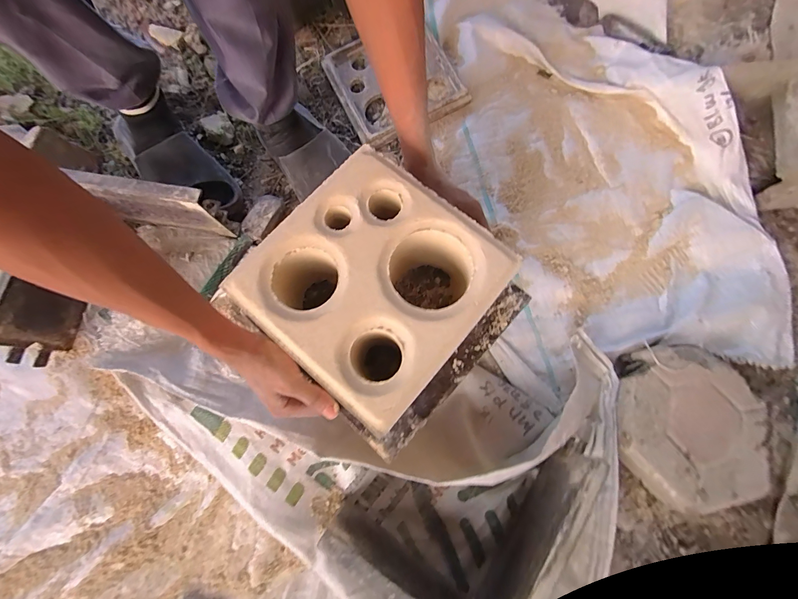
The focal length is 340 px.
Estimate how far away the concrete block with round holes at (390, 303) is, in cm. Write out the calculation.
Edge pixels: (292, 212), (468, 373)
True span ≈ 24.3 cm
Span in the image = √((468 − 292)² + (373 − 212)²) = 239 px
Depth = focal length × true span / span in the image = 340 × 24.3 / 239 = 34.6 cm
